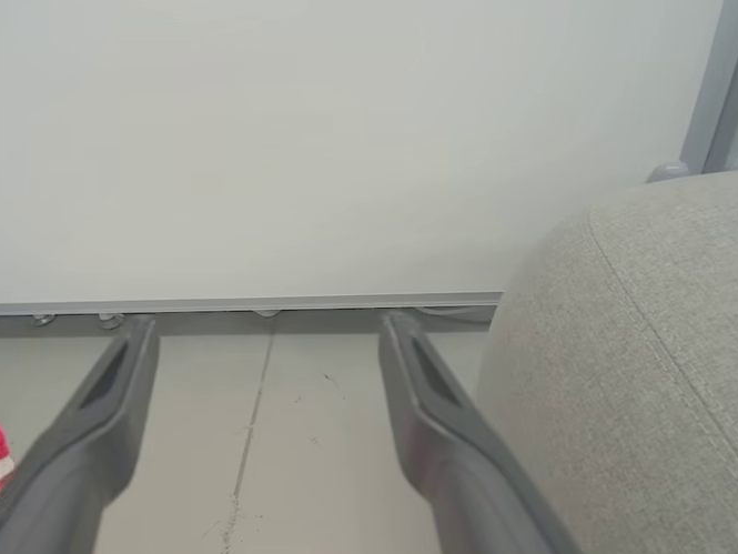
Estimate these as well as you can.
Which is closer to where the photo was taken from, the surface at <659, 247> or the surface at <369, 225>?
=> surface at <659, 247>
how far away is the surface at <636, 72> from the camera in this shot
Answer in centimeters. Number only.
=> 59.8
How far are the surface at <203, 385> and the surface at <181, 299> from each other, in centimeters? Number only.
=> 12.4
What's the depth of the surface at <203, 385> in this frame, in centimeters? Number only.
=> 70.3
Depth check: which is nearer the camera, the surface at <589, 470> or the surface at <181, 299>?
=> surface at <589, 470>
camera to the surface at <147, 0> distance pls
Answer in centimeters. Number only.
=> 51.4
